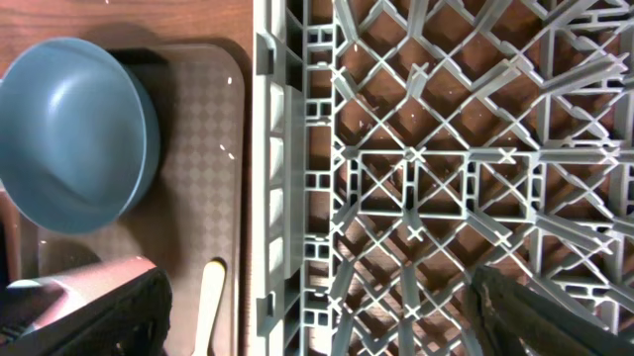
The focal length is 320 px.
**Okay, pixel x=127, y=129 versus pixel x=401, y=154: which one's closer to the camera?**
pixel x=401, y=154

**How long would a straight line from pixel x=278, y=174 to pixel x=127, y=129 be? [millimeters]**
223 millimeters

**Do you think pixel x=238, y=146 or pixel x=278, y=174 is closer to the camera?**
pixel x=278, y=174

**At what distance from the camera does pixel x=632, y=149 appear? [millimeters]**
236 millimeters

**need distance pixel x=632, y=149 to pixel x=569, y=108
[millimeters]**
51 millimeters

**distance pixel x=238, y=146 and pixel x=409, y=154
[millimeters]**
170 millimeters

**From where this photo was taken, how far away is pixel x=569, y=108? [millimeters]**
248 millimeters

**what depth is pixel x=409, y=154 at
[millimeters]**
278 millimeters

